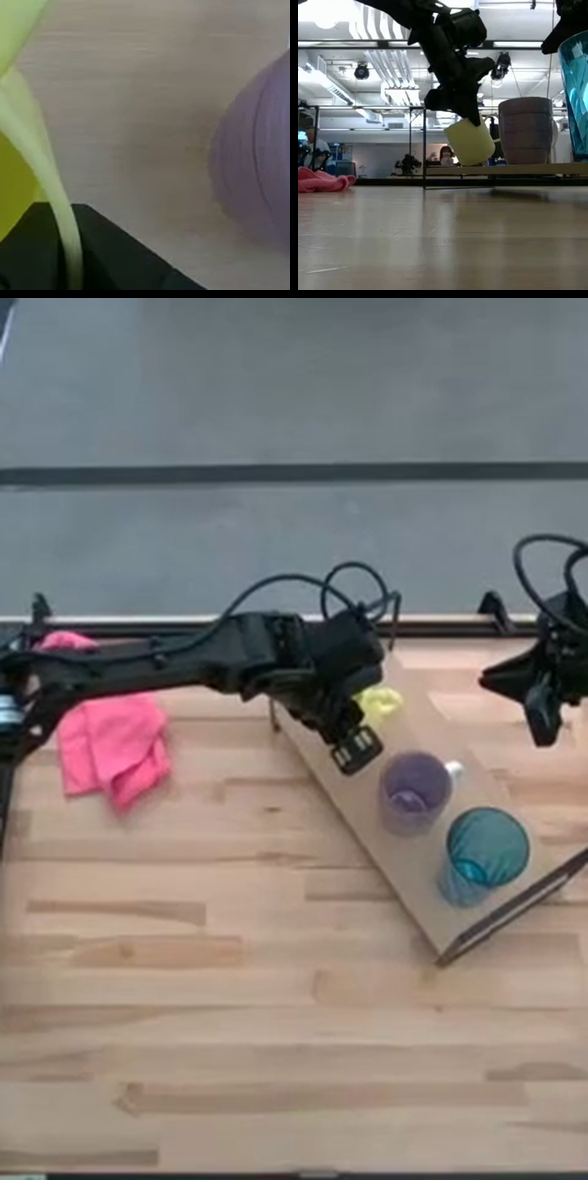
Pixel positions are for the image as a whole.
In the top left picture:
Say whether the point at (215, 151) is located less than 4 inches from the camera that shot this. No
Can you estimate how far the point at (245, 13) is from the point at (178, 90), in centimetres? 4.9 centimetres
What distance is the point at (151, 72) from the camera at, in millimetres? 222 millimetres
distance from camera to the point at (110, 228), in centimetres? 9.2 centimetres
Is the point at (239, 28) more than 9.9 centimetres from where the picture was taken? Yes
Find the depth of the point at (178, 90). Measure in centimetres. 22.6 centimetres
